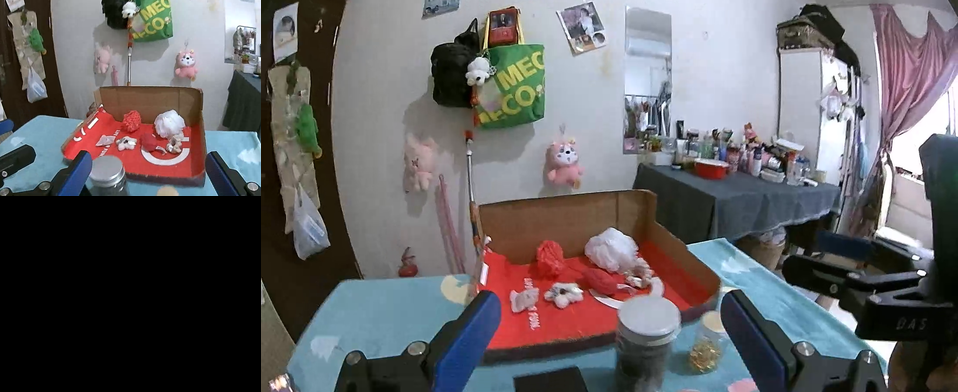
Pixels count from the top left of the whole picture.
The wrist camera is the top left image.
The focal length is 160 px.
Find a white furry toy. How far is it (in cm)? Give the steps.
Position in the image: (126, 144)
Opposite edges: (116, 144), (137, 142)
Size in the image = √((137 − 116)² + (144 − 142)²) = 21 px
True size ≈ 6.3 cm
Depth = focal length × true size ÷ size in the image = 160 × 6.3 ÷ 21 = 48.0 cm
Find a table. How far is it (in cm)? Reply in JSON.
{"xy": [234, 149], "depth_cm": 41.0}
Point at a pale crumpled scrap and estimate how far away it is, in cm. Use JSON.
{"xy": [105, 140], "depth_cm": 46.3}
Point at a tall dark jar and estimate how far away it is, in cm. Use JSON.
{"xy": [110, 185], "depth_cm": 20.7}
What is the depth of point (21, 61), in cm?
105.1
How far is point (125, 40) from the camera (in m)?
1.31
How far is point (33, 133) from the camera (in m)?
0.54
